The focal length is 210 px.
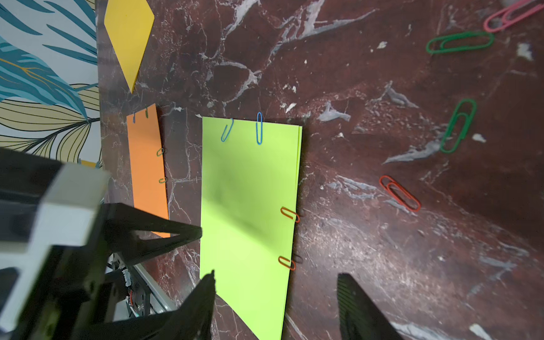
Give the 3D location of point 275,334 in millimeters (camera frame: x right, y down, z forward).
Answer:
(3, 155, 218)

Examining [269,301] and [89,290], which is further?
[269,301]

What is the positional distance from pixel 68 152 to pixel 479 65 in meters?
0.84

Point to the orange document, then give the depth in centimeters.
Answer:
(147, 175), 39.0 centimeters

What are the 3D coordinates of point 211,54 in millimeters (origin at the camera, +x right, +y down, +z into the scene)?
(-71, -126, 246)

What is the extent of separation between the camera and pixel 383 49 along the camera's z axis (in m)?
0.14

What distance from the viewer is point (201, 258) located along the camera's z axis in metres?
0.30

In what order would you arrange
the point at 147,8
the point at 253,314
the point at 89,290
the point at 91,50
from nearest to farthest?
the point at 89,290 → the point at 253,314 → the point at 147,8 → the point at 91,50

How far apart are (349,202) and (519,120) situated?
9.6 centimetres

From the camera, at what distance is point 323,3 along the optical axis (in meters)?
0.16

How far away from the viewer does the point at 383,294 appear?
0.491 feet

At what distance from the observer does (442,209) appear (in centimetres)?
12.4

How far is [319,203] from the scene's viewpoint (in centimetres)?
17.6

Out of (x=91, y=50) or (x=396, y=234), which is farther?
(x=91, y=50)

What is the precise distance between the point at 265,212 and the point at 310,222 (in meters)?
0.05

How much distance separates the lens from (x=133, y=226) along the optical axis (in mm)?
186

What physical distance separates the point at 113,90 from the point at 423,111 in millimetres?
587

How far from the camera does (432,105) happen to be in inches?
4.81
